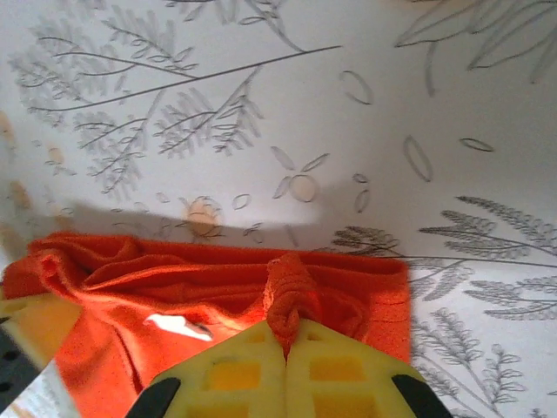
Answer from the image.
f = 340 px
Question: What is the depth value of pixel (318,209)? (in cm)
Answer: 10.8 cm

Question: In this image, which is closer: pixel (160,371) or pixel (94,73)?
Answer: pixel (94,73)

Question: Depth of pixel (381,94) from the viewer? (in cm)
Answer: 8.6 cm

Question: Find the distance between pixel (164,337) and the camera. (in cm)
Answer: 15.6 cm

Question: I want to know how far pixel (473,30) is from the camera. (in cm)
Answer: 7.3 cm

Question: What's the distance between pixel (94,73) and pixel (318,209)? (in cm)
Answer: 10.2 cm

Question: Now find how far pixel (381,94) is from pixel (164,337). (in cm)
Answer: 13.8 cm

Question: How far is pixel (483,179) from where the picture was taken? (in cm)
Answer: 8.3 cm

